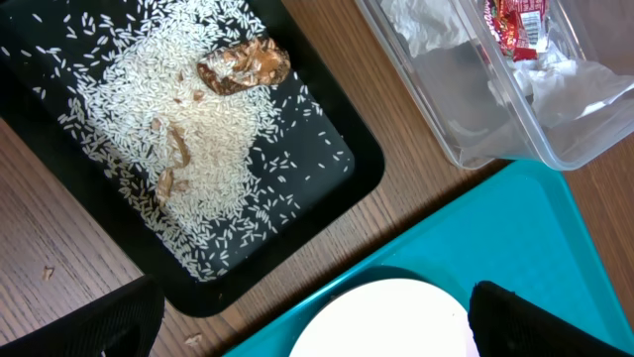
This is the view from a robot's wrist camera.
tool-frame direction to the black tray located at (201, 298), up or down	down
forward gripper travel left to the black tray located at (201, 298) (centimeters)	10.6
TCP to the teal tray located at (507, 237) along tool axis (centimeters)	18.9
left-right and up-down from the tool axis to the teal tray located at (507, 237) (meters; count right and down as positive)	[0.188, 0.119]
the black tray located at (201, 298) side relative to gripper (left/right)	left
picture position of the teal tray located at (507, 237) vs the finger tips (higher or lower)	higher
